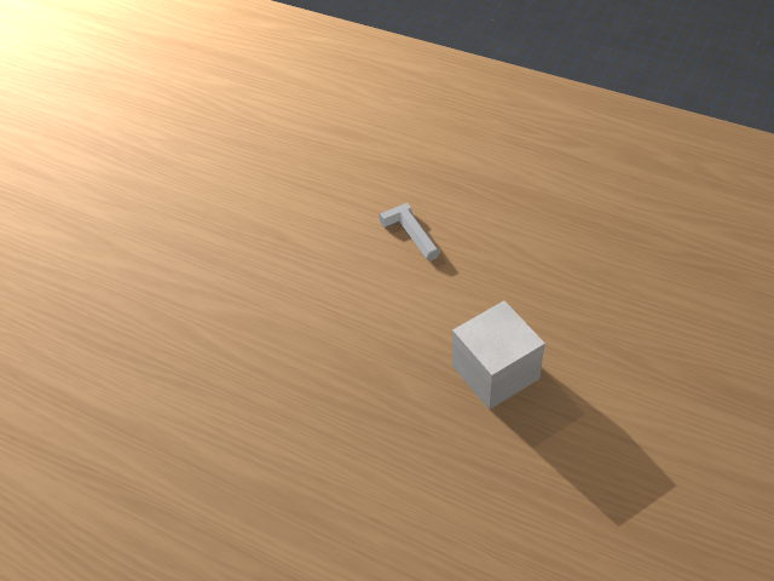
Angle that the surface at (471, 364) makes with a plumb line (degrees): 0
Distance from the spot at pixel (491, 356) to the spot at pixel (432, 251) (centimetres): 8.6
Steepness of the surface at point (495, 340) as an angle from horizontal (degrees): 0
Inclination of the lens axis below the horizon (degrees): 52
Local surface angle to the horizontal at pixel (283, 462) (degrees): 0
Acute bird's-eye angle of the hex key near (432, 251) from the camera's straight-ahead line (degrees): 23
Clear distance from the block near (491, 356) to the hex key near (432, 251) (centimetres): 5.8
